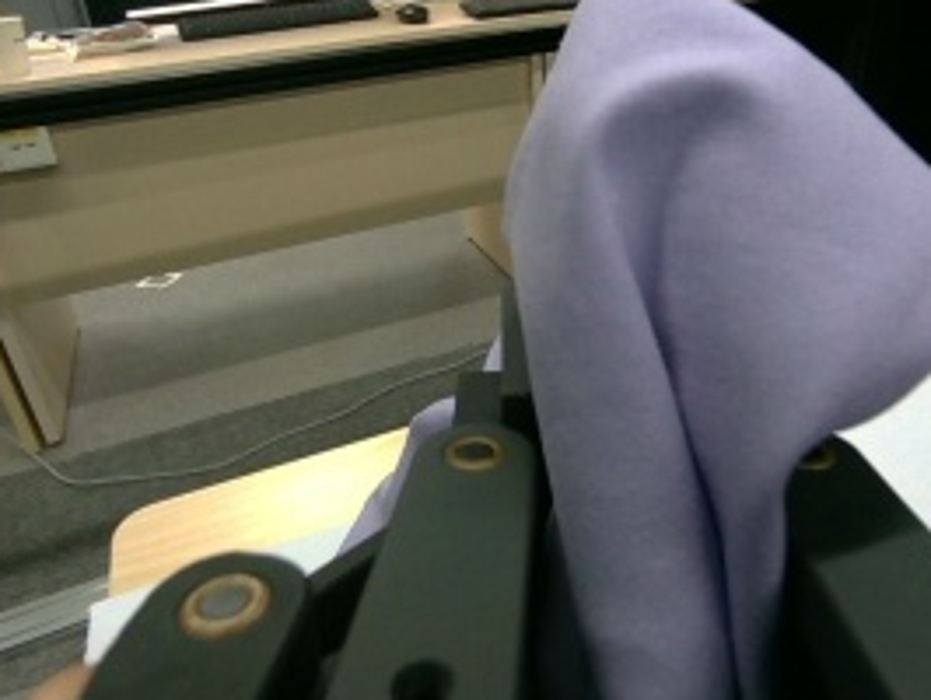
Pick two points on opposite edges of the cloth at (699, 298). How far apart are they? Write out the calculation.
Real span ≈ 5.0 cm
Endpoints: (559, 525), (836, 79)
Span in pixels = √((836 - 559)² + (525 - 79)²) = 525 px
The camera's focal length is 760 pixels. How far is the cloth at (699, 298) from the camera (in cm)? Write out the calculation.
Distance from the camera = focal length × real span / span in pixels = 760 × 5.0 / 525 = 7.2 cm
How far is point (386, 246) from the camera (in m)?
2.47
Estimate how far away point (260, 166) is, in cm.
156.7
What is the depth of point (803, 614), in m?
0.07
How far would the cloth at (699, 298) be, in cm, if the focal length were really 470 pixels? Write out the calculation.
Distance from the camera = focal length × real span / span in pixels = 470 × 5.0 / 525 = 4.5 cm
